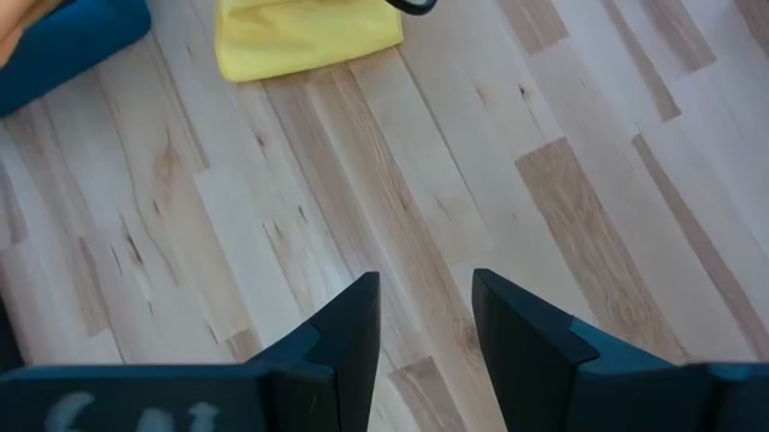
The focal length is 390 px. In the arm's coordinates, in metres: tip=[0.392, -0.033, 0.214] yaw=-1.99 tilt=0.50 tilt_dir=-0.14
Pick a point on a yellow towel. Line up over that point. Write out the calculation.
Yellow towel: at (281, 36)
Going straight down, the gripper lands at: (442, 277)
Offset right in the picture: about -0.131 m
Offset up in the picture: about 0.206 m
Picture right, in the arm's axes = (cos(yaw), sin(yaw)) = (cos(-1.99), sin(-1.99)) = (-0.407, -0.913)
Picture up, in the arm's axes = (-sin(yaw), cos(yaw)) = (0.913, -0.407)
Move = offset right * picture right + offset up * picture up = -0.131 * (-0.407, -0.913) + 0.206 * (0.913, -0.407) = (0.241, 0.036) m
New position = tip + move = (0.392, -0.033) + (0.241, 0.036) = (0.633, 0.003) m
Length of the move = sqrt(0.241^2 + 0.036^2) = 0.244 m
Lined up before moving (within 0.02 m)? 0.244 >= 0.02, so no
